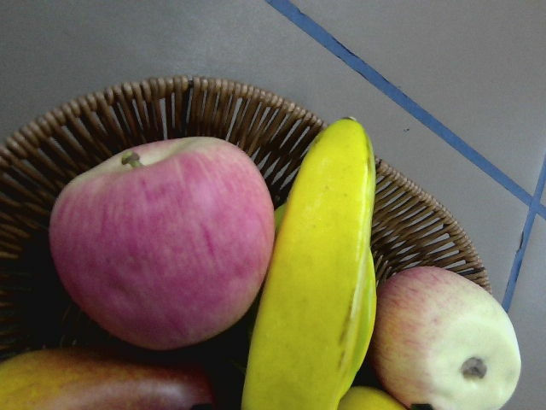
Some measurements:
The picture puts the spot at pixel column 453, row 108 at a depth of 304 mm.
The camera's distance to the spot at pixel column 178, row 45 is greater than its distance to the spot at pixel column 262, row 297 by 67 mm.
The camera's distance to the spot at pixel column 379, row 21 comes out to 274 mm.
The camera sees the spot at pixel column 119, row 344 at a depth of 159 mm.
Taking the spot at pixel column 232, row 225 as the reference, the spot at pixel column 414, row 19 is farther away by 156 mm.
The direct distance between the spot at pixel column 232, row 225 and the spot at pixel column 119, row 344 works out to 74 mm.
The spot at pixel column 262, row 297 lies at a distance from the spot at pixel column 379, row 21 of about 219 mm.
